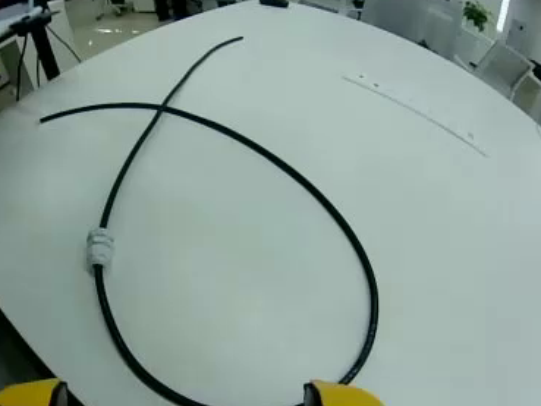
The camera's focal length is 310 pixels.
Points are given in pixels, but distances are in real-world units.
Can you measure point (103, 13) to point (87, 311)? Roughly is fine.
Best guess: 486 cm.
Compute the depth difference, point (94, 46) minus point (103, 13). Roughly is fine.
Something like -86 cm.
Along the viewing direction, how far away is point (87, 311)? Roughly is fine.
I'd say 19 cm.
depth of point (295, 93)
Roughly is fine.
44 cm or so.
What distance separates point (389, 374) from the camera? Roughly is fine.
Around 19 cm.
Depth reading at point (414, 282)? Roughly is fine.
The camera is 25 cm from point (414, 282).
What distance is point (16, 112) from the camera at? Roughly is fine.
I'd estimate 36 cm.
